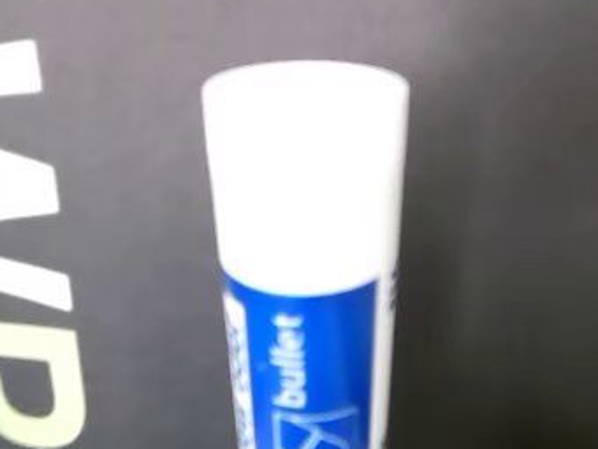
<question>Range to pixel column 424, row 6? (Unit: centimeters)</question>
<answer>11.3 cm</answer>
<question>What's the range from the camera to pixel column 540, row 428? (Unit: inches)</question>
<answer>6.2 in</answer>
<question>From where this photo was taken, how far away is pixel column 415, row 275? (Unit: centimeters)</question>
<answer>14.0 cm</answer>
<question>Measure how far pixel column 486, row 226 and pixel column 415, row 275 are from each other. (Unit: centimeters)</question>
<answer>2.0 cm</answer>
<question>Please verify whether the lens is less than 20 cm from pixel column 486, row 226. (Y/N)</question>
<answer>Y</answer>
